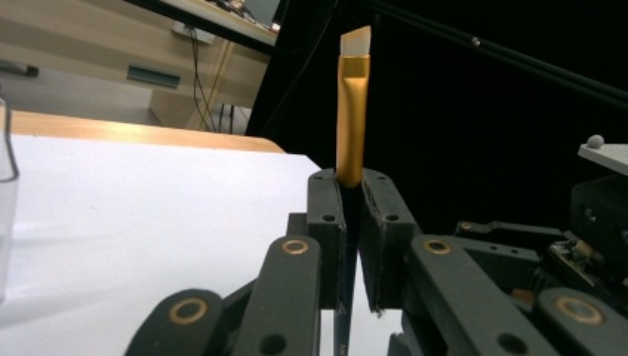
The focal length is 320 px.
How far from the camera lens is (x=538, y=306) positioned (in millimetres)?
56

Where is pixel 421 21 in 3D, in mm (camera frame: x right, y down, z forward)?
(373, -546, 1116)

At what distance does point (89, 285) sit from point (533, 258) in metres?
0.269

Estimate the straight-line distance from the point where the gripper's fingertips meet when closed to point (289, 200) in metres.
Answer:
0.328

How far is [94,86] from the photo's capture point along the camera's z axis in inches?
72.78

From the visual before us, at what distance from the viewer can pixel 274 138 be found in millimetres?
1532

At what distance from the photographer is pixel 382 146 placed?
1293 millimetres

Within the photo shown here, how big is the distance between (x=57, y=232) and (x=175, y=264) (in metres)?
0.087

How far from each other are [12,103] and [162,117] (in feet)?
2.091

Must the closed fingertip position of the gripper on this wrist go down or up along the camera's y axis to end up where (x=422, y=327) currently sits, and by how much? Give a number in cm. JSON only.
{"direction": "down", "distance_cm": 2.5}

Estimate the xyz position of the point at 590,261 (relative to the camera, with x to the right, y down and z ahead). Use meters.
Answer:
(0.136, 0.041, 0.157)

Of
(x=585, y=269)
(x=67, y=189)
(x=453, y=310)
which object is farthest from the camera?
(x=67, y=189)

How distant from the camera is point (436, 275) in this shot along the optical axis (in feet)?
0.205

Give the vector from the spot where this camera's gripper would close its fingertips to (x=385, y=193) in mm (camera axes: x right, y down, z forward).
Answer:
(11, -3, -20)

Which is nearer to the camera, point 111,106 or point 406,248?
point 406,248

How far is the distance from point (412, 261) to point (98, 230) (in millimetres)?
269

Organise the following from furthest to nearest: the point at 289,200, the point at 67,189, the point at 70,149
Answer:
the point at 289,200 → the point at 70,149 → the point at 67,189

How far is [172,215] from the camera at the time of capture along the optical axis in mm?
309

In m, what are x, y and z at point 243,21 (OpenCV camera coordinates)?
(-0.308, -0.681, 1.392)

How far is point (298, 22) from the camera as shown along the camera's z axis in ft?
4.399

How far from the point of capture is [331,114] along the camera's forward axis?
1.452 meters

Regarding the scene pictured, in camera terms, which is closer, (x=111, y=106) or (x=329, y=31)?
(x=329, y=31)

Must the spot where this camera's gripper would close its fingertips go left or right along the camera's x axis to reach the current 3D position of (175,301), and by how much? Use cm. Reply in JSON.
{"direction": "left", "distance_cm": 3.4}

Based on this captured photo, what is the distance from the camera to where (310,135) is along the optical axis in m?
1.537

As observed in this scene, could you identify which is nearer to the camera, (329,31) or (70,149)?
(70,149)

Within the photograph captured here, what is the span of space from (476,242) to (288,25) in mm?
1358

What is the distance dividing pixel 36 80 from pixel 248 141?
5.555 feet
